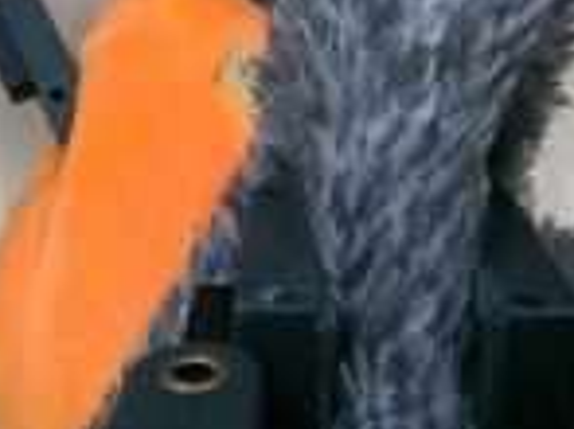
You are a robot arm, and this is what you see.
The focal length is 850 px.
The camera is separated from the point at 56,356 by 0.120 m.
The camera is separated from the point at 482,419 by 0.077 m.
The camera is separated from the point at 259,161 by 0.099 m.
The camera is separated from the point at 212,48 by 0.134 m.
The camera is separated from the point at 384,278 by 0.079 m.
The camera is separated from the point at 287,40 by 0.096 m.
